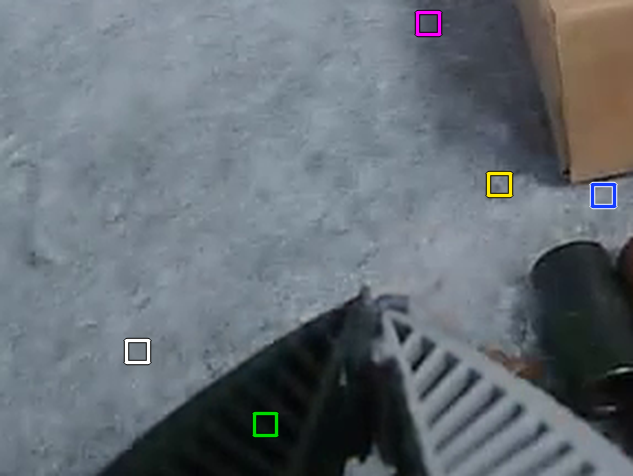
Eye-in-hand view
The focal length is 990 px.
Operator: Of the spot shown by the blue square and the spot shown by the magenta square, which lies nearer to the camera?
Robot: spot shown by the blue square
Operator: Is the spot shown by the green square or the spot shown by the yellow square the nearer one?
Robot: spot shown by the green square
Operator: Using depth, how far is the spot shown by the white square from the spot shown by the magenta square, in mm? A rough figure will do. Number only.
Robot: 132
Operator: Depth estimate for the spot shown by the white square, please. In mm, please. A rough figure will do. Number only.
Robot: 244
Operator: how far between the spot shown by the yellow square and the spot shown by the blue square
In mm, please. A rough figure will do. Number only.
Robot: 26
